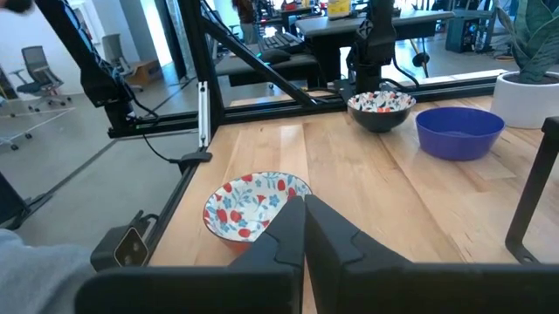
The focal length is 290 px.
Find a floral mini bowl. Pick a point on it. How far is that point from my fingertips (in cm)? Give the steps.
Where the fingertips would meet: pixel (304, 207), depth ≈ 10.9 cm
Floral mini bowl: pixel (377, 117), depth ≈ 49.4 cm
Ahead = object depth − fingertip depth = 49.4 − 10.9 = 38.5 cm
Right of the fingertips ≈ 16.6 cm
Down from the fingertips ≈ -9.1 cm
Total distance = √(ahead² + right² + down²) = √(38.5² + 16.6² + (-9.1)²) = 42.9 cm
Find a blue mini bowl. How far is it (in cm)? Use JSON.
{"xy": [447, 138], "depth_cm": 40.6}
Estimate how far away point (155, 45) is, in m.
4.777
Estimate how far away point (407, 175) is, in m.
0.408
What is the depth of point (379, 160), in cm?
45.3
